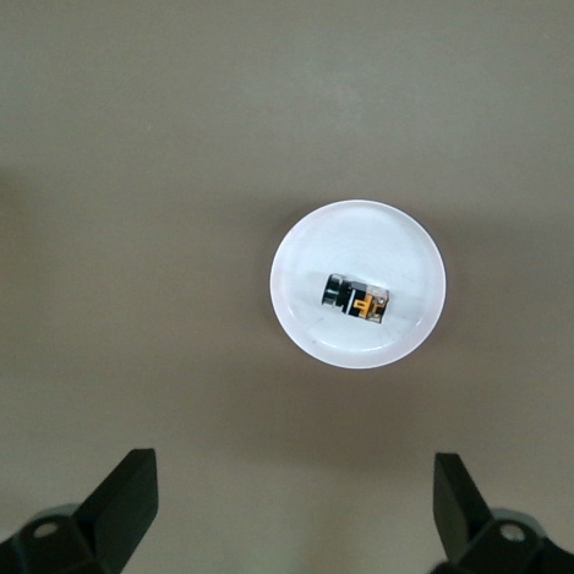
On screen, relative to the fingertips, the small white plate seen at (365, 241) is higher.
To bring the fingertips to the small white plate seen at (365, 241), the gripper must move 5 centimeters right, 7 centimeters up and 35 centimeters forward.
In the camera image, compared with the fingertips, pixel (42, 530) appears lower.
